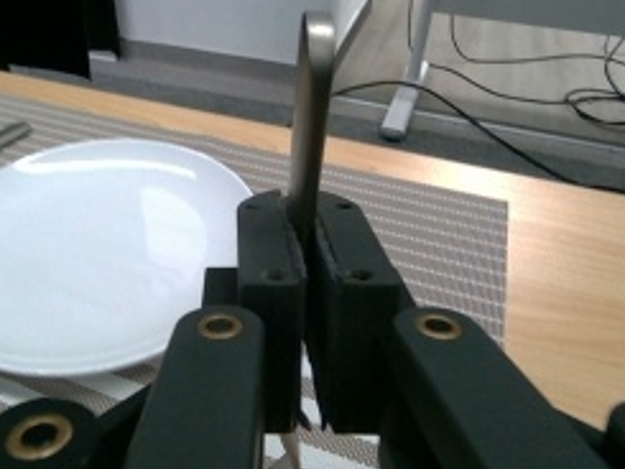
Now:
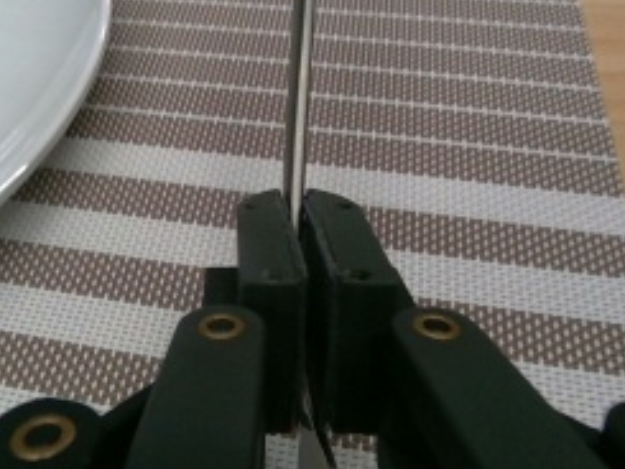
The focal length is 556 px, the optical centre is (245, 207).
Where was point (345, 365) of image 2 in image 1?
on the gripper
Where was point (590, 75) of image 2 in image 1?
[502, 314]
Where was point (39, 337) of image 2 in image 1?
hidden
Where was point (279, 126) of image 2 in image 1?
hidden
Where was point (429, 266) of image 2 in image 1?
hidden
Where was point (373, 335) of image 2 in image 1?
on the gripper
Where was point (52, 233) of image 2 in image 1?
hidden
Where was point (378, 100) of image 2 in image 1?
hidden
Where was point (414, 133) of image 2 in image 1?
hidden
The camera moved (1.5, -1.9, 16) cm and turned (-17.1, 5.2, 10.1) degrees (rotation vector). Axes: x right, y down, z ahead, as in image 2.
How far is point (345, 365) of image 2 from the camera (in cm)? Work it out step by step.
Same point in image 1: it moves with the camera, so can't triangulate
Estimated depth ≈ 7.8 cm
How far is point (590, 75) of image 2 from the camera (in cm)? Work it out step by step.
Same point in image 1: (502, 314)
Lens distortion: small
Corrected for the turn = (502, 314) rotated by (17.1, -5.2, -10.1) degrees = (443, 106)
Parallax in x = 443 - 590 = -147 px
Pixels from centre = 443 - 245 = 198 px
Depth = (focal length × move right - pixels from centre × move ahead) / parallax = (556 × 1.5 - 198 × 16) / (-147) = (834 - 3168) / (-147) = -2334 / (-147) = 15.9 cm
